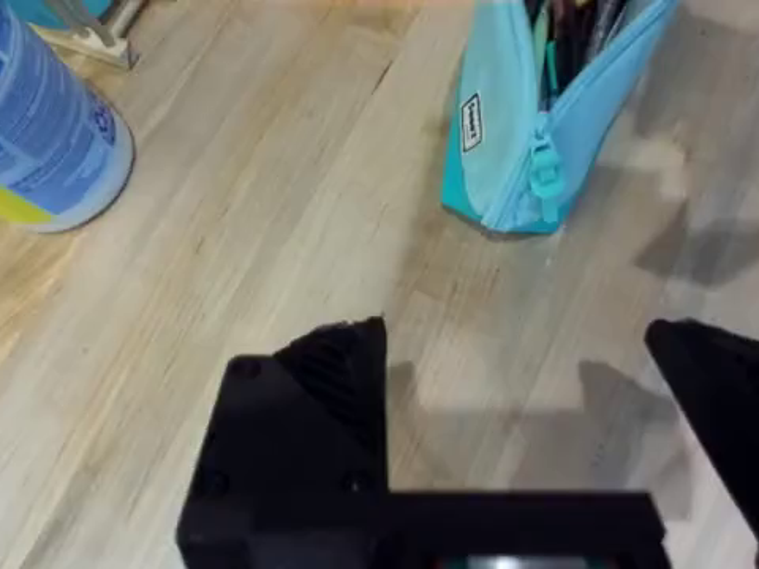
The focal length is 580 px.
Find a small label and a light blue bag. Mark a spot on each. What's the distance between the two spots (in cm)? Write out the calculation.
Small label: at (472, 108), depth: about 34.3 cm
Light blue bag: at (524, 149), depth: about 29.4 cm
Difference in the image plane: about 4.1 cm
Depth difference = 34.3 - 29.4 = 4.9 cm
Total distance = sqrt(difference in the image plane^2 + depth difference^2) = sqrt(4.1^2 + 4.9^2) = 6.4 cm
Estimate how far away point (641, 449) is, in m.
0.322
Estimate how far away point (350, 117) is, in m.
0.406
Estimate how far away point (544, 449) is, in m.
0.328
